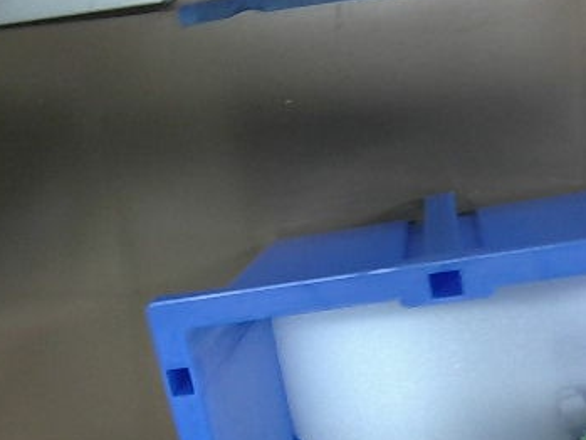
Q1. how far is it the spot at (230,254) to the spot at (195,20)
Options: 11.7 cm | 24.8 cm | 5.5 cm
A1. 11.7 cm

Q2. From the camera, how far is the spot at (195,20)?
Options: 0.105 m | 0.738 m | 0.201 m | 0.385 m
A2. 0.385 m

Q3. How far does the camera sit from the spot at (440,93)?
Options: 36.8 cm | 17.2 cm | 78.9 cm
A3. 36.8 cm

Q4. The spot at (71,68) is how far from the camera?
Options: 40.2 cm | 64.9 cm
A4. 40.2 cm

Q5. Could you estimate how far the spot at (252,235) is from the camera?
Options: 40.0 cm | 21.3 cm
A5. 40.0 cm

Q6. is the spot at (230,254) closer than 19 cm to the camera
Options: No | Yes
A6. No

